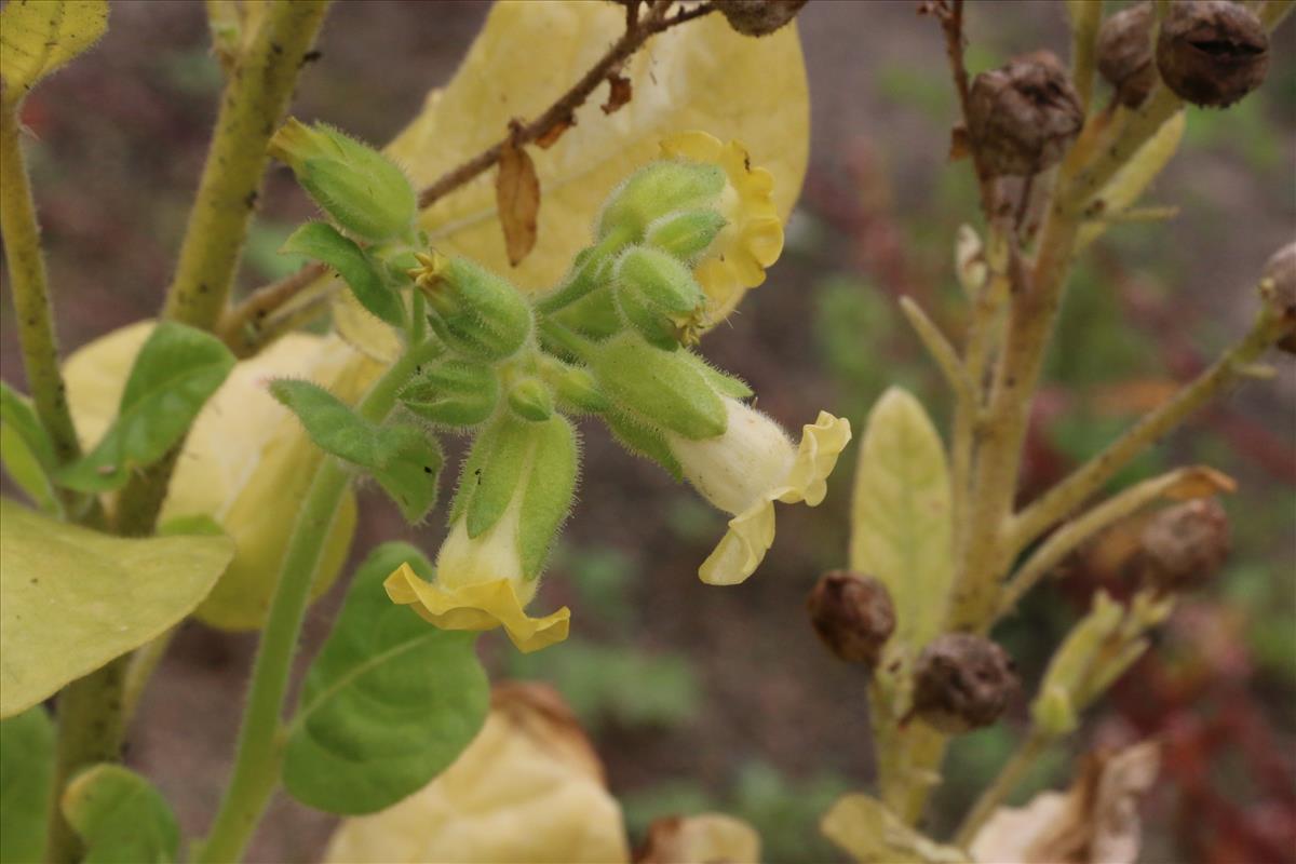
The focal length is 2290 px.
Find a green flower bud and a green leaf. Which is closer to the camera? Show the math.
Green flower bud: pixel (349, 180), depth: about 22.7 cm
Green leaf: pixel (382, 699), depth: about 26.5 cm
Comparison: 22.7 < 26.5
Closer to the camera: green flower bud
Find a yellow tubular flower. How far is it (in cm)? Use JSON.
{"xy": [741, 218], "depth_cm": 23.7}
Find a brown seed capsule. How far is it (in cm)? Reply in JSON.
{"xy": [1024, 116], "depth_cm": 25.4}
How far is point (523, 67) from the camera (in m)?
0.273
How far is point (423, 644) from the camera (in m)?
0.265
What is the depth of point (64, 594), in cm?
22.8
